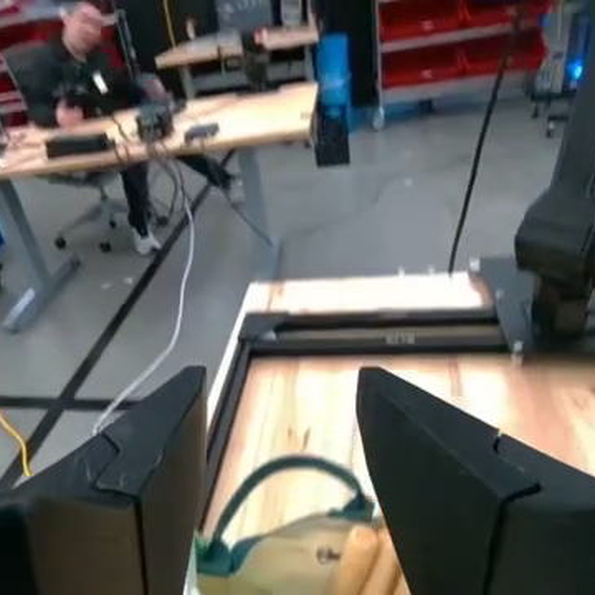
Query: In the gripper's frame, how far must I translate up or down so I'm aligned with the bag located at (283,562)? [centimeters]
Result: 21.0 centimeters down.
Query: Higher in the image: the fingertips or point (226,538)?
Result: The fingertips.
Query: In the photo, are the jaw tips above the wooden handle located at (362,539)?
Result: Yes.
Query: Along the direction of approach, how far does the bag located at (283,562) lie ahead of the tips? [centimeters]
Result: 16.0 centimeters.
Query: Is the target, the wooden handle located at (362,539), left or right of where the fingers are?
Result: Right.
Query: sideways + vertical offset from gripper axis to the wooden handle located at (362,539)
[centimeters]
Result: 6.2 centimeters to the right; 18.0 centimeters down.
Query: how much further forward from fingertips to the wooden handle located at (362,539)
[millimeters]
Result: 147 millimeters.
